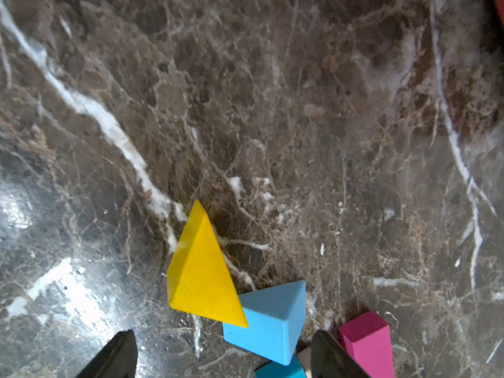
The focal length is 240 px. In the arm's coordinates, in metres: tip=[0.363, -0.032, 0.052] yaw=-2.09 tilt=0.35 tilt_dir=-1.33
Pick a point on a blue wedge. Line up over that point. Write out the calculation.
Blue wedge: pixel (273, 320)
Spot straight below the gripper: (213, 322)
Offset right in the picture ≈ 0.032 m
Offset up in the picture ≈ -0.009 m
Picture right, in the arm's axes = (cos(yaw), sin(yaw)) = (cos(-2.09), sin(-2.09)) = (-0.496, -0.868)
Picture up, in the arm's axes = (-sin(yaw), cos(yaw)) = (0.868, -0.496)
Move = offset right × picture right + offset up × picture up = 0.032 × (-0.496, -0.868) + (-0.009) × (0.868, -0.496) = (-0.024, -0.023) m
Goal = tip + move = (0.363, -0.032) + (-0.024, -0.023) = (0.339, -0.055) m
Distance to move = √((-0.024)² + (-0.023)²) = 0.033 m
Lined up before moving (within 0.02 m)? 0.033 ≥ 0.02, so no
